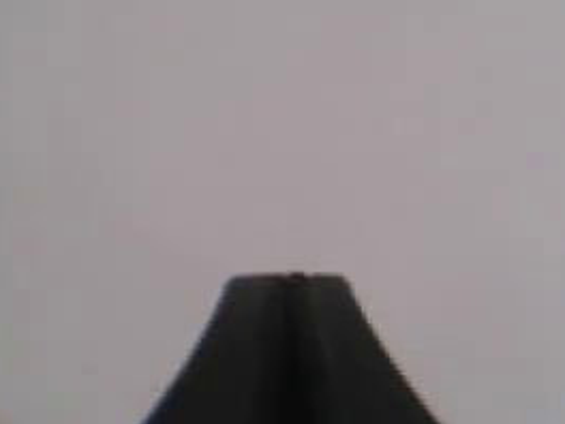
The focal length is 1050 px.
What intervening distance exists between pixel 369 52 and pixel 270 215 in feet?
0.354

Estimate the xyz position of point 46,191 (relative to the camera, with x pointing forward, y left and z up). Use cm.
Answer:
(60.2, 13.4, 1.2)

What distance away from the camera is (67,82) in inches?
22.93

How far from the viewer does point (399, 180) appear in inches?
23.16

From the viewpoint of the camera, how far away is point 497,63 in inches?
22.21

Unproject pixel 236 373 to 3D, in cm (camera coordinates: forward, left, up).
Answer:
(9.4, 0.4, -1.4)

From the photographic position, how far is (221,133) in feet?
1.923

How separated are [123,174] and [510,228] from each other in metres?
0.219

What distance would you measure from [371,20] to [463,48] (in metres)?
0.052

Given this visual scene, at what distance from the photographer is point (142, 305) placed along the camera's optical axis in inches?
24.34

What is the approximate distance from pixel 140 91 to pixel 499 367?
0.842ft

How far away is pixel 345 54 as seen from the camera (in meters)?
0.568

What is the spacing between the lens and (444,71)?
1.861 feet

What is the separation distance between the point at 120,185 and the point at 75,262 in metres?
0.053

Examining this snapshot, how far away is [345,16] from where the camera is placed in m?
0.562

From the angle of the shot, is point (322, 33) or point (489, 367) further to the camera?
point (489, 367)

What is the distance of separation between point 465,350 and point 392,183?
10.6 centimetres

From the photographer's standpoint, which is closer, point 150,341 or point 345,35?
point 345,35

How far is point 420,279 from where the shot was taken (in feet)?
1.984

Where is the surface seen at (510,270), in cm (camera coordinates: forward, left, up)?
(60.0, -12.8, -3.2)
